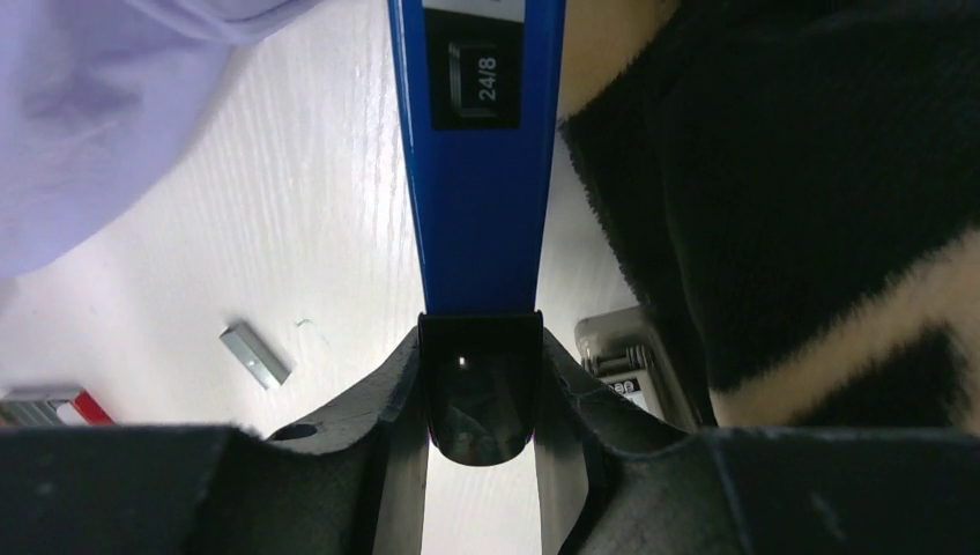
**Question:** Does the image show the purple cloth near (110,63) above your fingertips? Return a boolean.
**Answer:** True

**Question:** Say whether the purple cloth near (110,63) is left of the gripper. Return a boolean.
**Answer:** True

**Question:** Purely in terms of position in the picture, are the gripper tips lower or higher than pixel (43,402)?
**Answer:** Higher

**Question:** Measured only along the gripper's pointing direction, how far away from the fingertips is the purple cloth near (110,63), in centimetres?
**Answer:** About 5.8 cm

